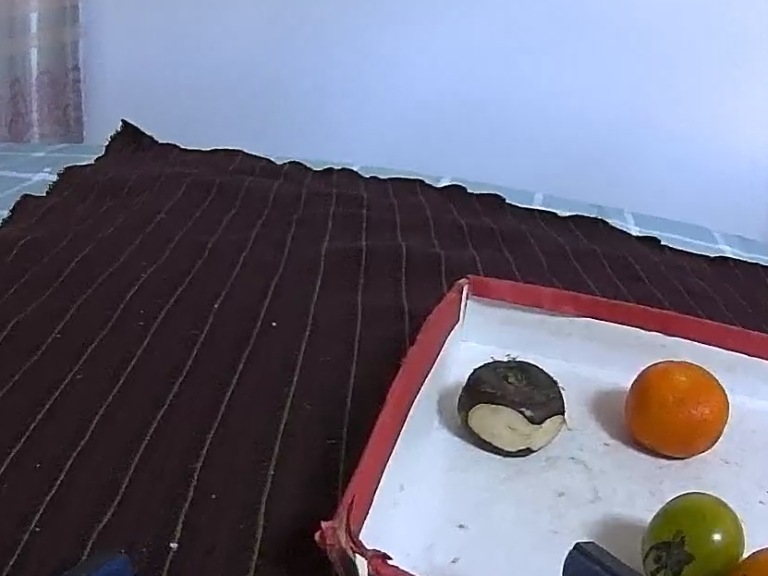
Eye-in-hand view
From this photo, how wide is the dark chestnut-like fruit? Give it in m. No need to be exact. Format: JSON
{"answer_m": 0.04}
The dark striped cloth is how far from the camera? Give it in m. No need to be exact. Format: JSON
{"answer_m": 0.29}
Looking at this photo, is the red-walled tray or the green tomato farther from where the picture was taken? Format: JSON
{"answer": "red-walled tray"}
